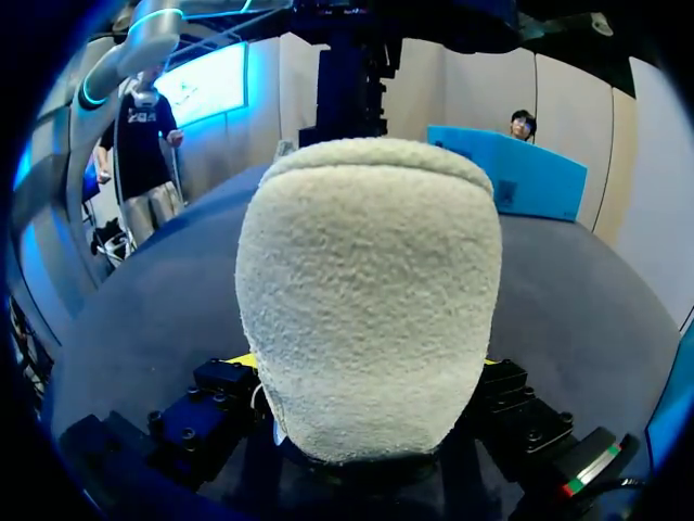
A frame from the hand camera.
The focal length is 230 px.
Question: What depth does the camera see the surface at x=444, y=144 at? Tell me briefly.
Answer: Approximately 0.48 m.

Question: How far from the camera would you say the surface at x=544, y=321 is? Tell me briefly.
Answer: It's 0.15 m away.

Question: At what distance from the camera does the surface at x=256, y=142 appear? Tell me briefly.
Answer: I'd estimate 1.59 m.

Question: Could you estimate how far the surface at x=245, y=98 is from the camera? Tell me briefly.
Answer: Around 1.32 m.

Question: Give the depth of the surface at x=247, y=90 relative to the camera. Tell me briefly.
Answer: Around 1.29 m.

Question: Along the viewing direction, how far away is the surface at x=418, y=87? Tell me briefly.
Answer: Approximately 1.25 m.

